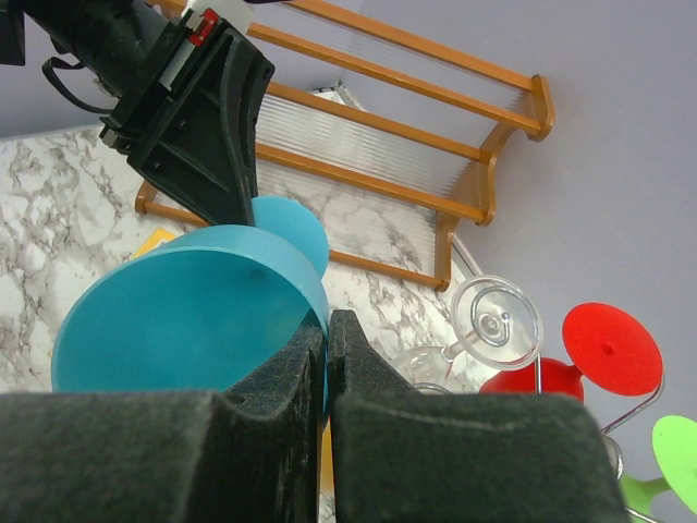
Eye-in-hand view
- deeper of the surface at (530, 247) and the surface at (203, 426): surface at (530, 247)
- nearest to cam (the surface at (263, 294)|the surface at (89, 29)): surface at (263, 294)
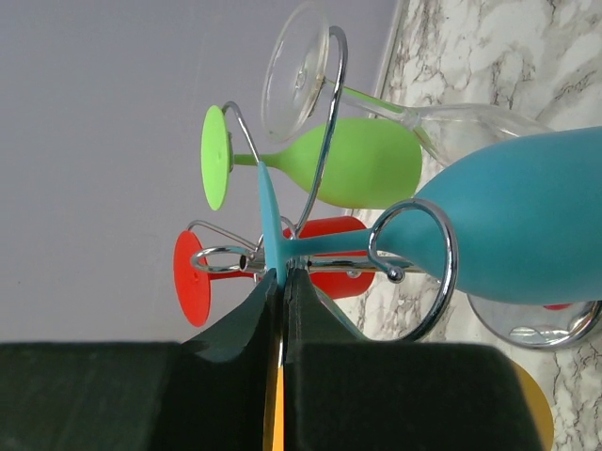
- deeper of the surface at (267, 158) and the surface at (87, 98): surface at (87, 98)
- nearest to cam (the surface at (23, 26)|the surface at (157, 208)): surface at (23, 26)
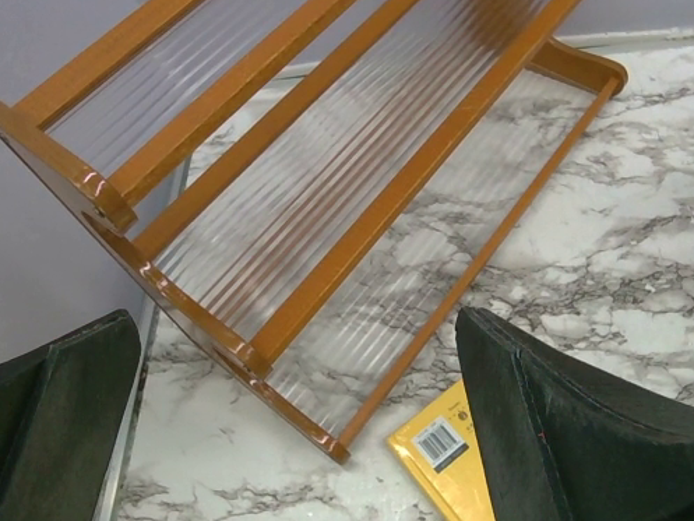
- deeper of the surface at (582, 468) and the surface at (185, 134): surface at (185, 134)
- nearest to cam (the surface at (78, 428)|the surface at (127, 97)): surface at (78, 428)
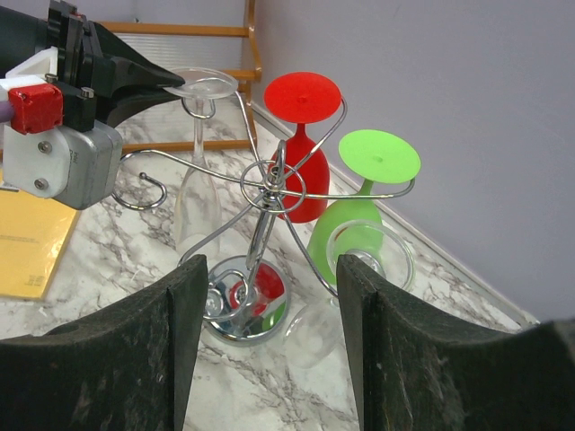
- deeper of the surface at (475, 144) and the surface at (222, 46): surface at (222, 46)
- nearest to cam (the surface at (376, 371)|the surface at (160, 216)): surface at (376, 371)
